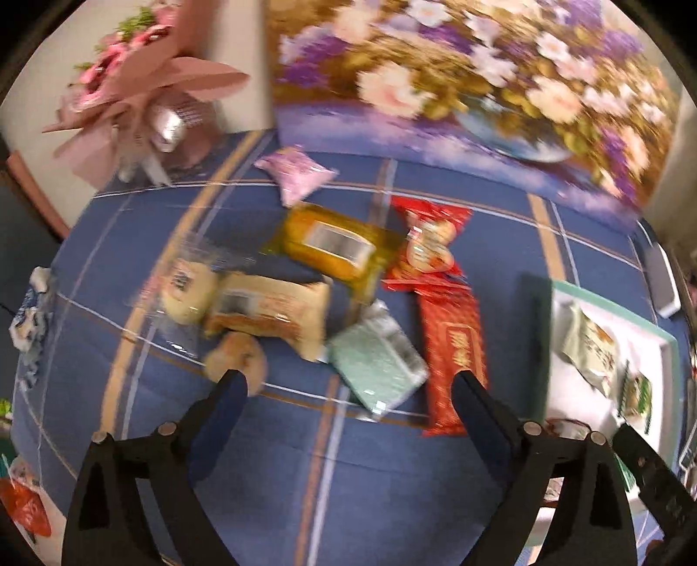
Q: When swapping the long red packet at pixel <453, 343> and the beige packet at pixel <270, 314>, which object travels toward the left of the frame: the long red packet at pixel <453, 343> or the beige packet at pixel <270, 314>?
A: the long red packet
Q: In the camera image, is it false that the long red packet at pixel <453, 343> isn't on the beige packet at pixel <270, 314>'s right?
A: yes
